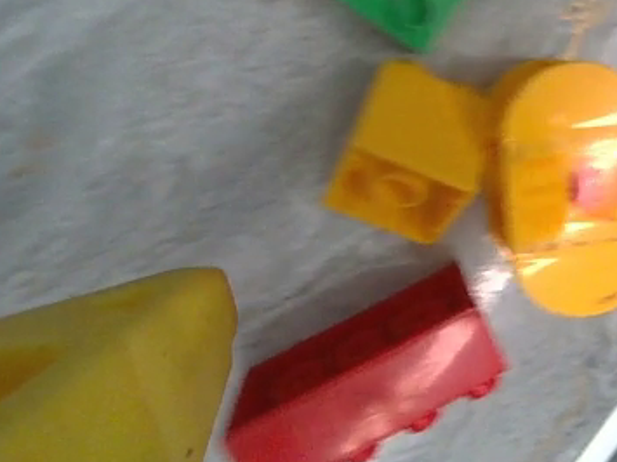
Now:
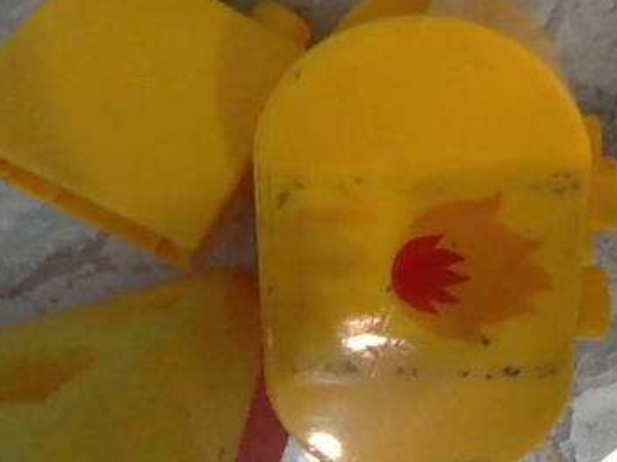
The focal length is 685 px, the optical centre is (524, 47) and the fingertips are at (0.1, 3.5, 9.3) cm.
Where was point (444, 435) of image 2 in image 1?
[604, 275]
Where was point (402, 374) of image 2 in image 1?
[579, 245]
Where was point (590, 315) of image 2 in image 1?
out of view
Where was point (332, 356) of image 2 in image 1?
[547, 239]
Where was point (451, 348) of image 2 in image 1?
[602, 225]
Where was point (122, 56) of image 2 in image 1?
[417, 109]
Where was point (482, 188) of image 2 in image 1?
[607, 139]
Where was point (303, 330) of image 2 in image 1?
[532, 227]
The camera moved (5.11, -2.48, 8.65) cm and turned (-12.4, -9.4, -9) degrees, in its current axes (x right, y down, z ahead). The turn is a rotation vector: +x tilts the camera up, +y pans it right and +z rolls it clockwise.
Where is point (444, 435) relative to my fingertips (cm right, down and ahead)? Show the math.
In image 1: (604, 275)
Lens distortion: small
Corrected for the turn = (604, 275) rotated by (12.4, 9.4, 9) degrees = (689, 142)
Shift in y = 142 − 435 = -293 px
Pixels from centre = 142 − 47 = 95 px
Depth = (focal length × move down − pixels from centre × move ahead) / shift = (685 × (-2.48) − 95 × 8.65) / (-293) = (-1698.8 − 821.75) / (-293) = -2520.55 / (-293) = 8.6 cm
Right of the camera = (x − centre x) × depth / focal length = (444 − 524) × 8.6 / 685 = -1.0 cm
Down from the camera = (y − centre y) × depth / focal length = (435 − 47) × 8.6 / 685 = 4.9 cm
From the fingertips = (right, down, depth) − fingertips = (-1.0, 4.9, 8.6) − (0.1, 3.5, 9.3) = (-1.1, 1.4, -0.7) cm
Between the fingers? yes
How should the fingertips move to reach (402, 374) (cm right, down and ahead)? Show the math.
In image 1: (579, 245)
Lens distortion: small
Corrected for the turn = (579, 245) rotated by (12.4, 9.4, 9) degrees = (670, 109)
Shift in x = 670 − 402 = 268 px
Pixels from centre = 670 − 524 = 146 px
Depth = (focal length × move right − pixels from centre × move ahead) / shift = (685 × 5.11 − 146 × 8.65) / 268 = (3500.35 − 1262.9) / 268 = 2237.45 / 268 = 8.3 cm
Right of the camera = (x − centre x) × depth / focal length = (402 − 524) × 8.3 / 685 = -1.5 cm
Down from the camera = (y − centre y) × depth / focal length = (374 − 47) × 8.3 / 685 = 4.0 cm
From the fingertips = (right, down, depth) − fingertips = (-1.5, 4.0, 8.3) − (0.1, 3.5, 9.3) = (-1.6, 0.5, -1.0) cm
Between the fingers? yes
